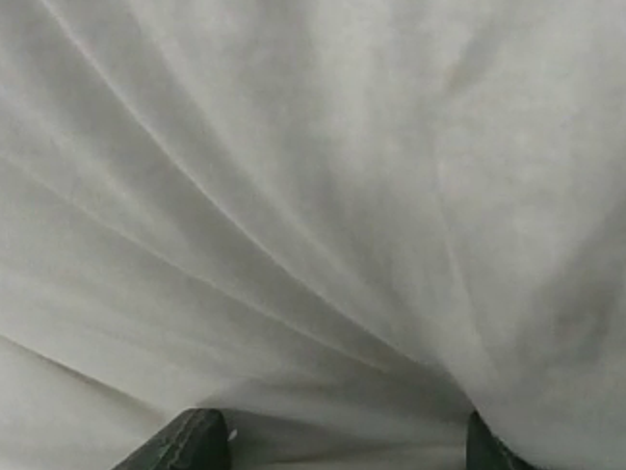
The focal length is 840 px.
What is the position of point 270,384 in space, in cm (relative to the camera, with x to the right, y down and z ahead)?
(-0.7, 2.5, 13.7)

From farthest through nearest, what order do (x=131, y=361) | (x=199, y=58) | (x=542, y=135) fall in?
(x=131, y=361)
(x=199, y=58)
(x=542, y=135)

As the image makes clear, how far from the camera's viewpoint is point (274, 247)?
129mm

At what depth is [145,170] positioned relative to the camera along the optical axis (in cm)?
13.6

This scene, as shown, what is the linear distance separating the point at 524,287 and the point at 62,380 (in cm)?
9.0

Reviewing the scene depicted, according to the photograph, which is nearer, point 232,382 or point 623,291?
point 623,291

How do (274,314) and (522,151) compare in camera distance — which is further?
(274,314)

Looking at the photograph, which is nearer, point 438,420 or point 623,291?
point 623,291

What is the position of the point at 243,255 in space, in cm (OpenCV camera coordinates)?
(-1.1, 0.3, 13.2)

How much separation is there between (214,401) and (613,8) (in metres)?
0.088

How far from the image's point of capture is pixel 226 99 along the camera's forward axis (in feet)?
0.414

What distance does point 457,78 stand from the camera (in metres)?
0.108

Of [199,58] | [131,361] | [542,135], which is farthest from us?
[131,361]

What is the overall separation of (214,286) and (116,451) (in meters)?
0.039

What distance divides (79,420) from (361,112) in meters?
0.079

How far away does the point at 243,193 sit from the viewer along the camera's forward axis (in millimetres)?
130

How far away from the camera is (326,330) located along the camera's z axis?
0.430 feet

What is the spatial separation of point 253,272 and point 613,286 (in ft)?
0.182

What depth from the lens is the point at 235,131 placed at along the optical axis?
0.127m

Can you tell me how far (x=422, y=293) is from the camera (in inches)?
4.69

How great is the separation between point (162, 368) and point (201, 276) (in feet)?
0.065

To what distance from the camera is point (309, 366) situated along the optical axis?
0.440 ft

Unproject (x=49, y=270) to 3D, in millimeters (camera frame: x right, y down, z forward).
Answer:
(-45, 7, 149)
